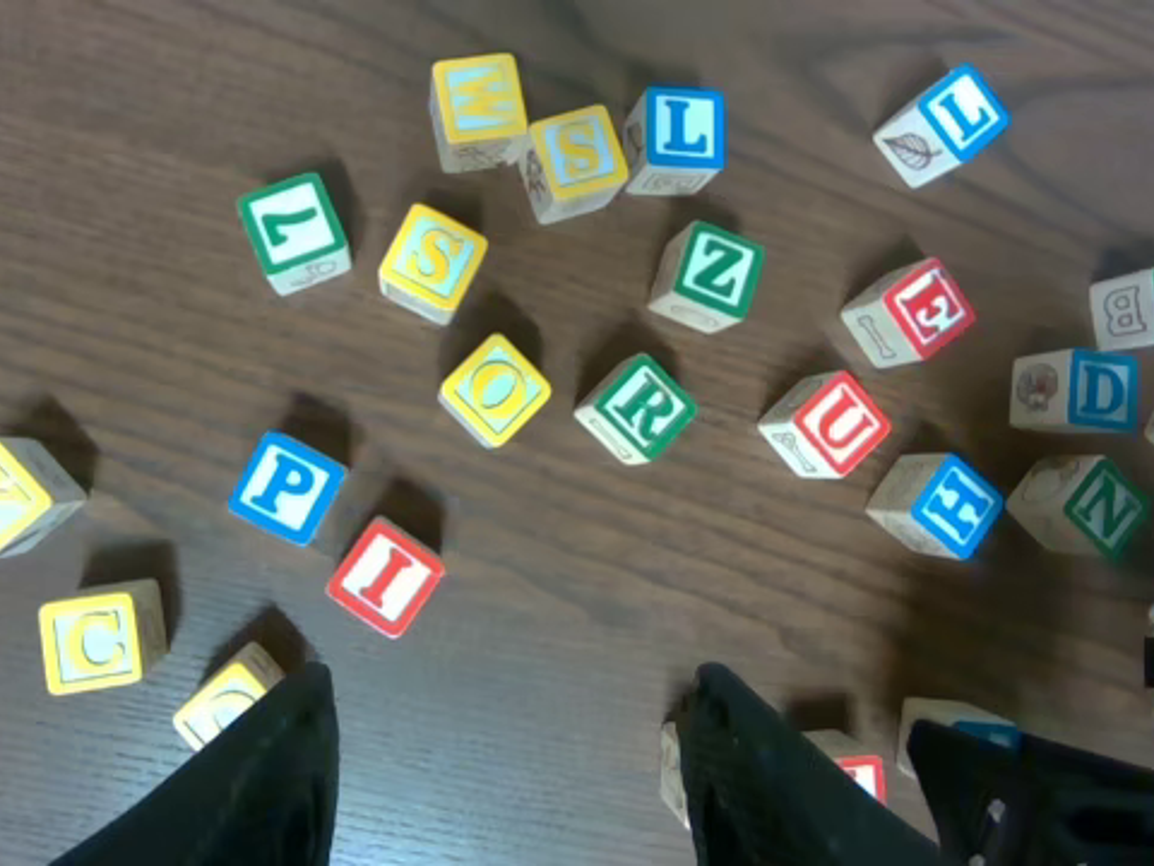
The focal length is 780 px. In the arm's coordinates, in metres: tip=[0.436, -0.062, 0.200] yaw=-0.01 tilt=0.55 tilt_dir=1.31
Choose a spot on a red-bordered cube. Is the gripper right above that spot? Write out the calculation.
Red-bordered cube: pixel (388, 576)
Going straight down, the gripper lands at: (421, 569)
Offset right in the image ≈ -0.011 m
Offset up in the image ≈ -0.002 m
Image right, in the arm's axes = (cos(yaw), sin(yaw)) = (cos(-0.01), sin(-0.01)) = (1.000, -0.010)
Image up, in the arm's axes = (-sin(yaw), cos(yaw)) = (0.010, 1.000)
Move = offset right · image right + offset up · image up = -0.011 · (1.000, -0.010) + (-0.002) · (0.010, 1.000) = (-0.011, -0.002) m
Target = tip + move = (0.436, -0.062) + (-0.011, -0.002) = (0.425, -0.064) m
Distance to move = √((-0.011)² + (-0.002)²) = 0.011 m
Lined up (within 0.02 m)? 0.011 < 0.02, so yes
